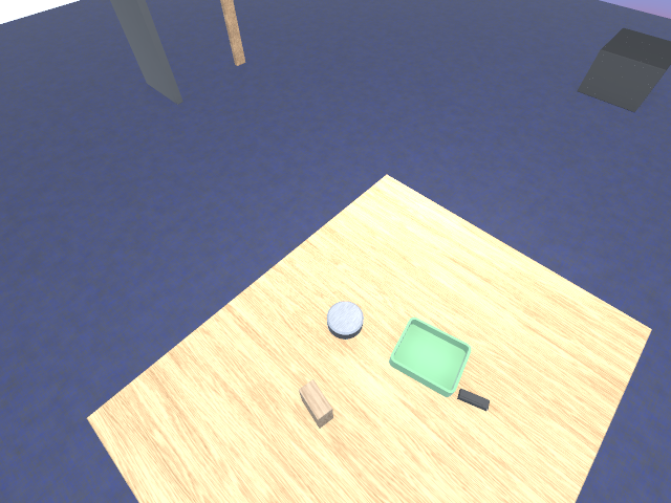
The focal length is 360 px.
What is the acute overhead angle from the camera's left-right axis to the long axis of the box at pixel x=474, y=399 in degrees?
24 degrees
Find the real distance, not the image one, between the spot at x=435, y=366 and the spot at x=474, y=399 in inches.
3.9 in
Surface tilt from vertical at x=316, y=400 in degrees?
90 degrees
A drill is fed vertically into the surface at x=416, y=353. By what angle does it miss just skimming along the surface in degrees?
90 degrees
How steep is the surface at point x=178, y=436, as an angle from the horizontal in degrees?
0 degrees
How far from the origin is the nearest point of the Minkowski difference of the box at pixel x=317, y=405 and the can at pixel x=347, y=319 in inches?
5.0 in
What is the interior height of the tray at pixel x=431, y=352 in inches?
1.0 in
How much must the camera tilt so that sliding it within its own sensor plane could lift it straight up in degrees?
54 degrees
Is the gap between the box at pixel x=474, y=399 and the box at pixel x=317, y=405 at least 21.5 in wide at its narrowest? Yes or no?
no
